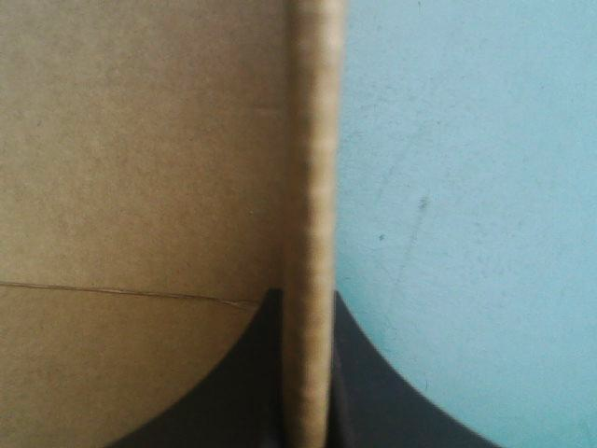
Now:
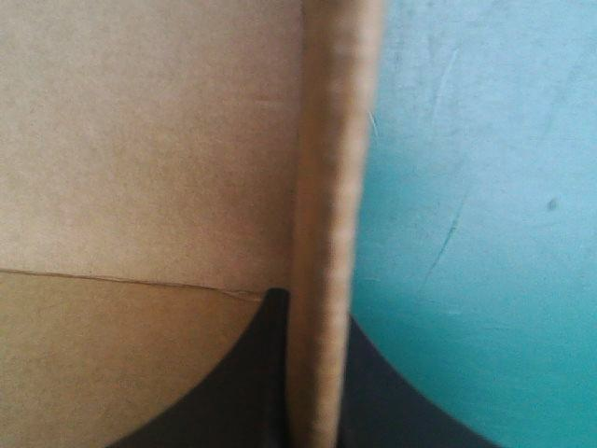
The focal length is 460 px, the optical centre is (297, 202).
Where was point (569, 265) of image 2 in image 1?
[388, 272]
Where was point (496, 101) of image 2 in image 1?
[350, 179]
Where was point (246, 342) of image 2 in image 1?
on the gripper
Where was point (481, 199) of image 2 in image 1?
[342, 229]
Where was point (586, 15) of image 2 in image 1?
[391, 144]
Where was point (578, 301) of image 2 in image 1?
[394, 295]
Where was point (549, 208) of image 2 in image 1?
[376, 238]
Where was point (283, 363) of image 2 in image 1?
on the gripper
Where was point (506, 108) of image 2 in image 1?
[354, 183]
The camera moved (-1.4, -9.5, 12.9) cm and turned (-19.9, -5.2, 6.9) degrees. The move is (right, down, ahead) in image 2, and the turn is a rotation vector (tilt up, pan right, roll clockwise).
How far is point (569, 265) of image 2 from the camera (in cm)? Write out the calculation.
Same point in image 1: (388, 272)
Lens distortion: small
Without the rotation = (388, 272) rotated by (19.9, 5.2, -6.9) degrees = (432, 96)
Shift in y = 96 - 265 = -169 px
Pixels from centre = 96 - 202 = -106 px
Depth = (focal length * move down - pixels from centre * move ahead) / shift = (460 * (-9.5) - (-106) * 12.9) / (-169) = (-4370 - (-1367.4)) / (-169) = -3002.6 / (-169) = 17.8 cm
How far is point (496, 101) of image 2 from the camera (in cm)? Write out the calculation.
Same point in image 1: (350, 179)
Lens distortion: small
Without the rotation = (350, 179) rotated by (19.9, 5.2, -6.9) degrees = (386, -2)
Shift in x = 386 - 496 = -110 px
Pixels from centre = 386 - 297 = 89 px
Depth = (focal length * move right - pixels from centre * move ahead) / shift = (460 * (-1.4) - 89 * 12.9) / (-110) = (-644 - 1148.1) / (-110) = -1792.1 / (-110) = 16.3 cm
